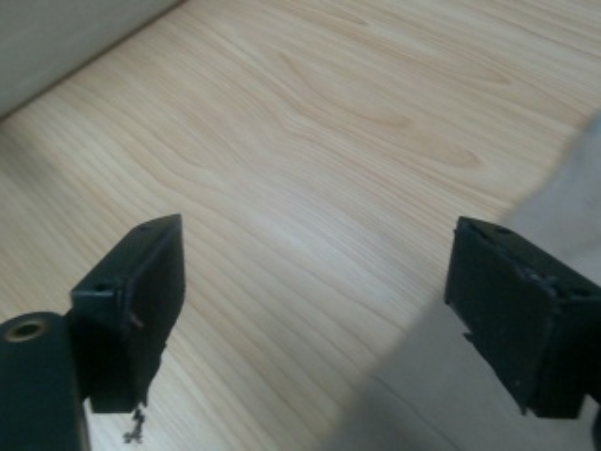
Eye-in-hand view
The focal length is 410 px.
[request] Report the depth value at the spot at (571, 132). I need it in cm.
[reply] 21.8 centimeters
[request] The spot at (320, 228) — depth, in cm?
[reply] 19.6 centimeters
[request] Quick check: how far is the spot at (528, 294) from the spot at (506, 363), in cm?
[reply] 1.6 centimeters
